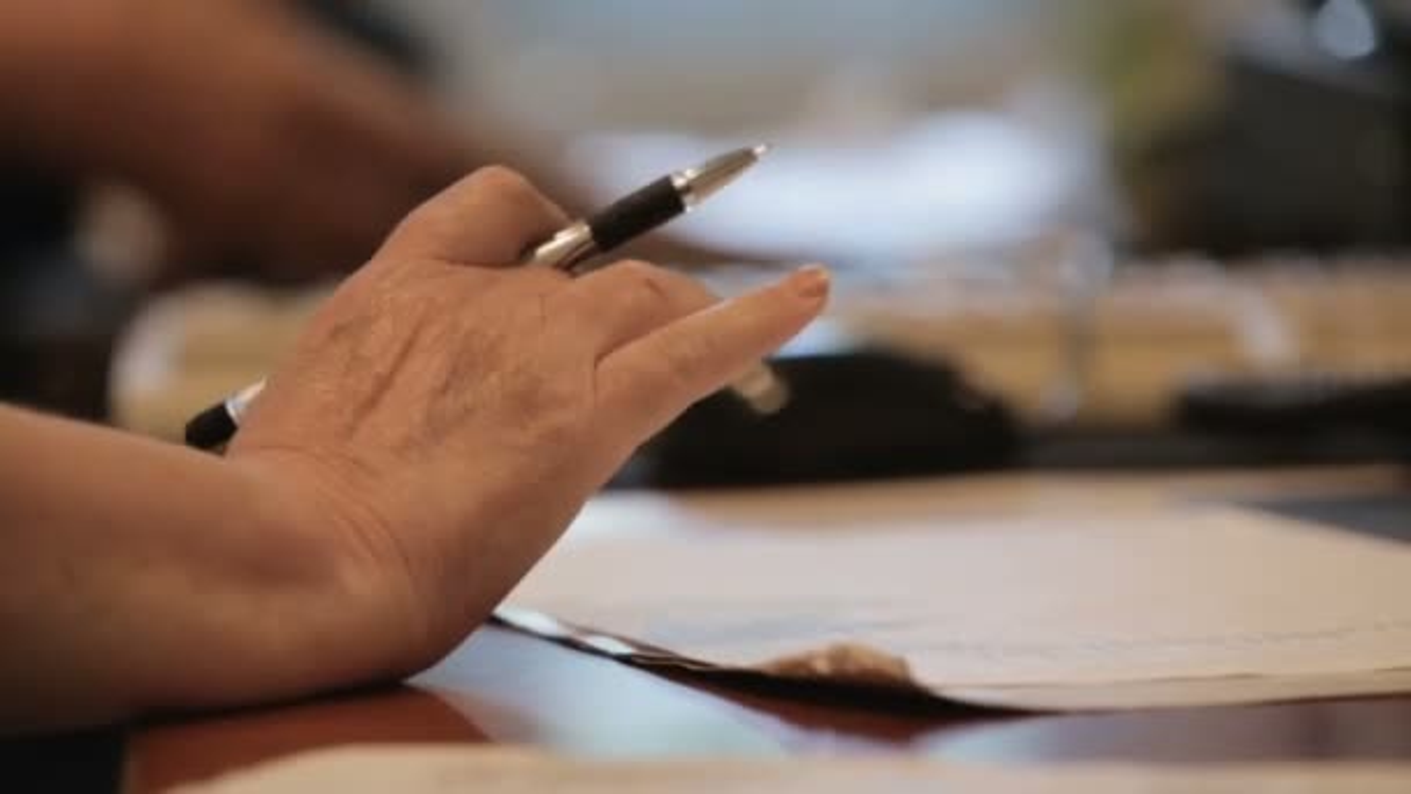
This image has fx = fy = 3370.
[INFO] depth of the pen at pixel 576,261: 28.1 inches
